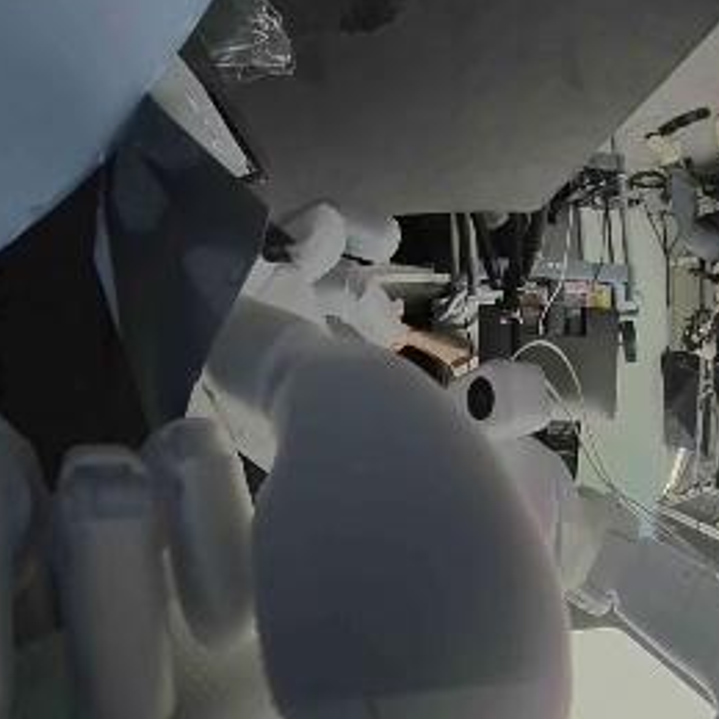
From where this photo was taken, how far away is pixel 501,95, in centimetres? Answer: About 33.8 cm
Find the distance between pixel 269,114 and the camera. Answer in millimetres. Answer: About 348 mm
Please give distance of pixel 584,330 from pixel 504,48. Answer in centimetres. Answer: About 128.9 cm
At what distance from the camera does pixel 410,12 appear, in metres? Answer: About 0.244 m
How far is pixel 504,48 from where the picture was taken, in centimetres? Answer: About 27.6 cm
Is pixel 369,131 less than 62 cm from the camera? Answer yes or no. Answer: Yes
